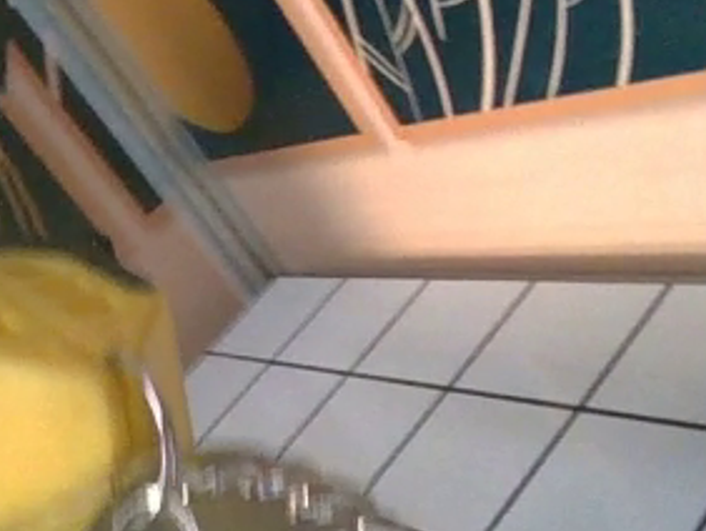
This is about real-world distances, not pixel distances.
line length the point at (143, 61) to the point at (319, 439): 37.8 cm
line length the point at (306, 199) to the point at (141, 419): 69.5 cm
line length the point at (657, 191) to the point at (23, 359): 50.0 cm
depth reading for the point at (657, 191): 58.5 cm
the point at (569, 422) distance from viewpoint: 53.6 cm
